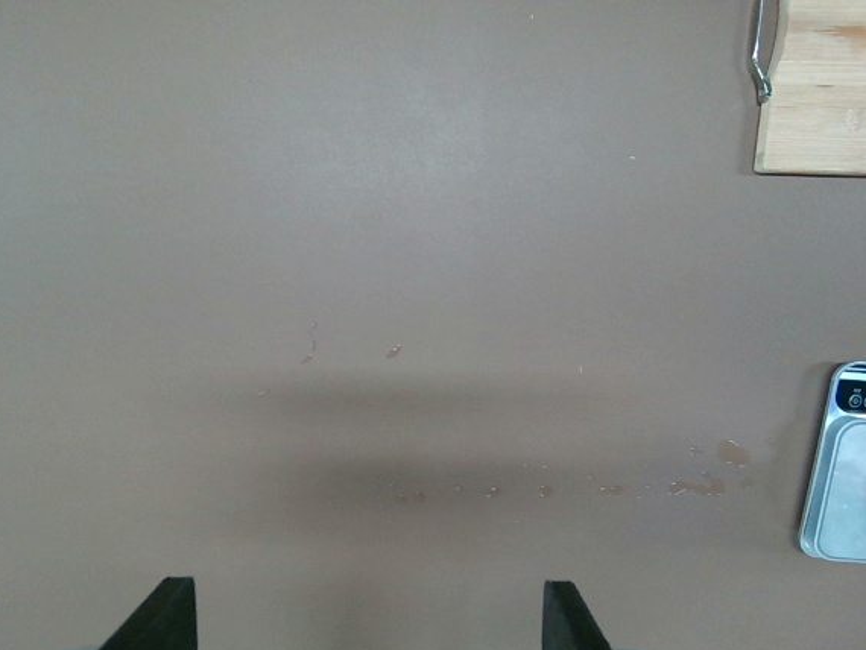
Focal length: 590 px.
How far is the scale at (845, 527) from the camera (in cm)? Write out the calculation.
Actual size: about 19.7 cm
Edges: (844, 365), (844, 561)
Size in pixels = 561 - 365 = 196 px
Depth = focal length * actual size / size in pixels = 590 * 19.7 / 196 = 59.3 cm
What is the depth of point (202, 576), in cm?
63.8
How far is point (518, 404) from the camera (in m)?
0.591
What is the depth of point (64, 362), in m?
0.593
